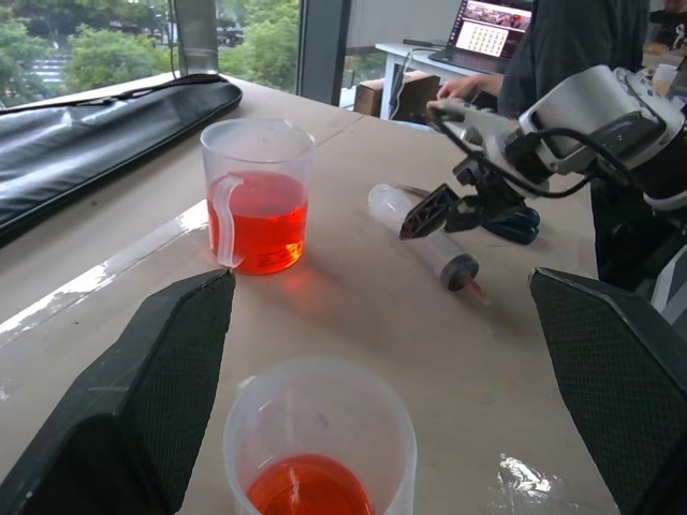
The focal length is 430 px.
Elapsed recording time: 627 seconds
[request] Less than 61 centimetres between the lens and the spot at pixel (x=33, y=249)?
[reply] Yes.
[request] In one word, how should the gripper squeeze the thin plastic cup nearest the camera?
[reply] Gently
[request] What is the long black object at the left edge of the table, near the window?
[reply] A long black case or bag
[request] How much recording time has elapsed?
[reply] 627 seconds
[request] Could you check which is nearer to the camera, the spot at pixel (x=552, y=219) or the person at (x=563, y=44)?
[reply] The spot at pixel (x=552, y=219).
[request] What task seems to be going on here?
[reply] Robot arms seem to be moving red liquid between containers with a syringe.
